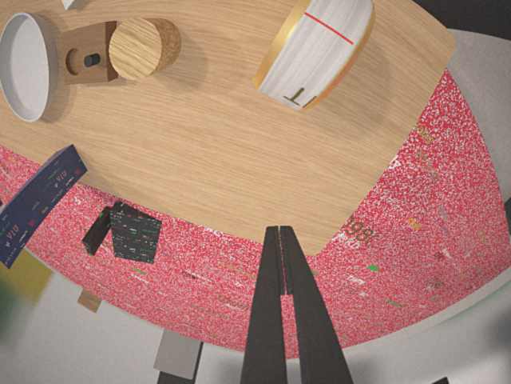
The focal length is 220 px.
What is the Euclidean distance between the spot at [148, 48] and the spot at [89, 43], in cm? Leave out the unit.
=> 8.1
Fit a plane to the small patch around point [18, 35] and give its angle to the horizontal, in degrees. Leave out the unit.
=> 0
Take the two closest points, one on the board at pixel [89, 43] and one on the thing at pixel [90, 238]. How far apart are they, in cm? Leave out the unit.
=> 18.8
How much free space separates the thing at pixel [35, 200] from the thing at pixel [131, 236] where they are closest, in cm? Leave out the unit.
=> 6.0
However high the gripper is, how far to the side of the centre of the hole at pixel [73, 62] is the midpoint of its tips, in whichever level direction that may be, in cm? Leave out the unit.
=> 21.7
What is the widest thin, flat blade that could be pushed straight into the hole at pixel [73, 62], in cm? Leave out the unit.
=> 2.8
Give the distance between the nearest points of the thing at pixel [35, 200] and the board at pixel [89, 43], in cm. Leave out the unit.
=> 9.0
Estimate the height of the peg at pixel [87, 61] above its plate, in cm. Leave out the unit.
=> 1.2
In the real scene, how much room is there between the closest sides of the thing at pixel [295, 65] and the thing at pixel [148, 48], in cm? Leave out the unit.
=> 6.9
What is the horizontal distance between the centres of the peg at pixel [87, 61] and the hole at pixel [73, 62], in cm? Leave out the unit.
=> 3.3
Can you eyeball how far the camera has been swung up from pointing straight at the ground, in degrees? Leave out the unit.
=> 40
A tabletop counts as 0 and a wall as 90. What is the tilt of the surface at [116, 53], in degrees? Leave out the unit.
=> 0
